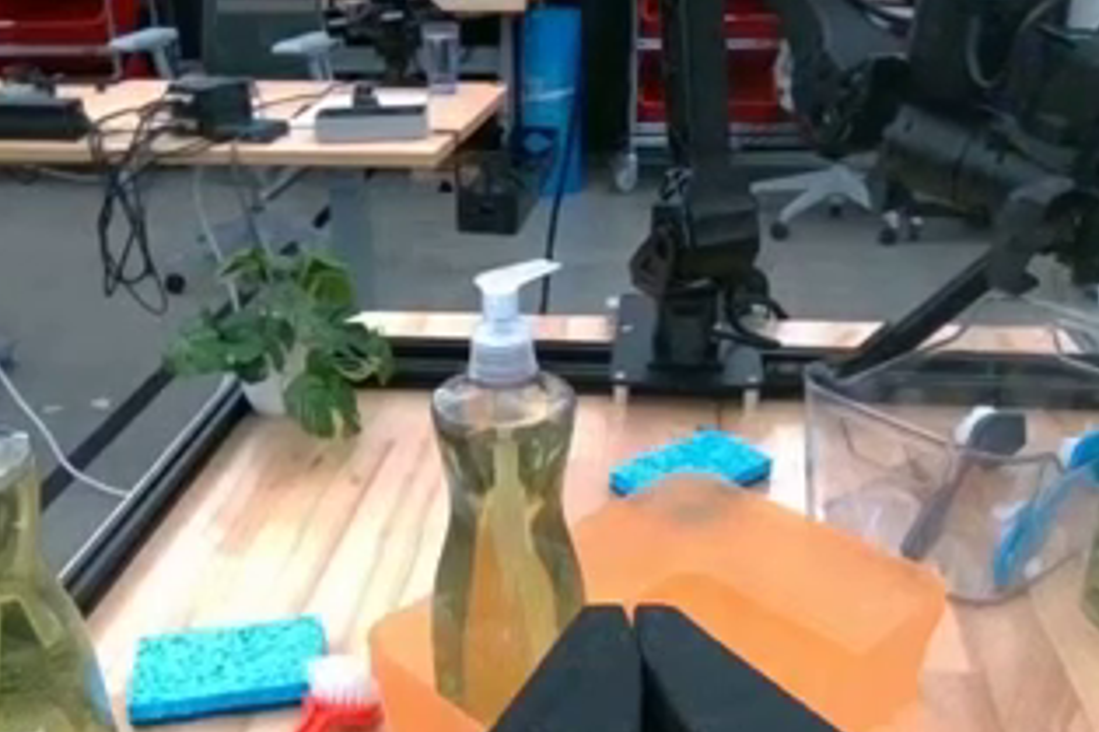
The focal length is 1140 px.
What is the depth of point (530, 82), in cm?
440.0
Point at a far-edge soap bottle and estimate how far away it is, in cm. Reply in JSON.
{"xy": [505, 586], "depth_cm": 49.5}
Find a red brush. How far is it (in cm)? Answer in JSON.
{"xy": [341, 688], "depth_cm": 57.8}
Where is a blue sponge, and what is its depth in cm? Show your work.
Position in the image: (232, 667)
Edges: (129, 682), (317, 658)
Apparent size = √((317 − 129)² + (682 − 658)²) = 190 px
Actual size ≈ 10.0 cm
Depth = focal length × actual size / apparent size = 1140 × 10.0 / 190 = 60.0 cm
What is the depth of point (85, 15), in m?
4.485
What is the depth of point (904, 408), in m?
0.919
